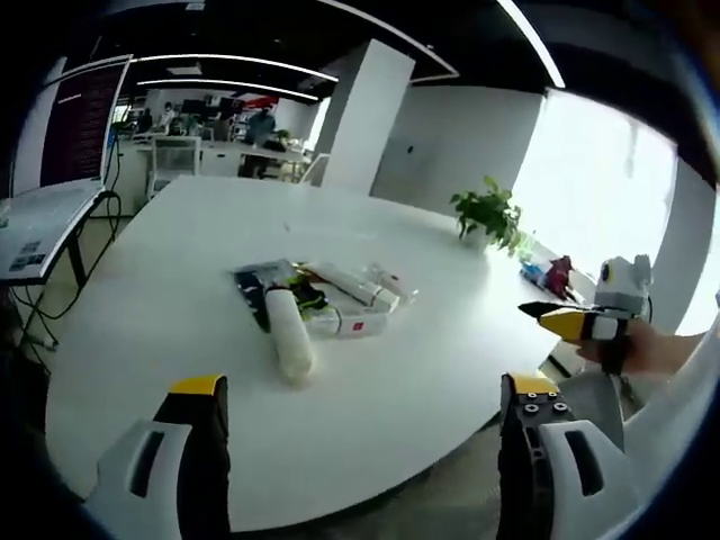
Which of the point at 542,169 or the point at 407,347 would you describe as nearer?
the point at 407,347

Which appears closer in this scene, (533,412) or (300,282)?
(533,412)

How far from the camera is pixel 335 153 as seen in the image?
2.681m

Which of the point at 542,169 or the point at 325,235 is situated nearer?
the point at 325,235

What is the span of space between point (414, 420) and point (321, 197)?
3.060ft

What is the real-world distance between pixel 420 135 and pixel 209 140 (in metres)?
3.489

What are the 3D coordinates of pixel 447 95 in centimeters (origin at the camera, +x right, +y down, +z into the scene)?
(122.6, -259.8, 269.2)

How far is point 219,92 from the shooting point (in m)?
3.541

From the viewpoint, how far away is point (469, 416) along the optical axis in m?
0.253

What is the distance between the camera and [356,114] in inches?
97.57

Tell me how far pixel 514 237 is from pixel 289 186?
1.096 meters

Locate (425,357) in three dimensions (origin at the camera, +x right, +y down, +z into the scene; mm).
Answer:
(93, 135, 340)

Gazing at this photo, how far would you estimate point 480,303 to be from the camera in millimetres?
566

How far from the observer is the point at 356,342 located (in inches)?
12.93

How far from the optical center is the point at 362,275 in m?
0.504

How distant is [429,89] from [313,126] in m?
3.490

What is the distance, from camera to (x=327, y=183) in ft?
9.445
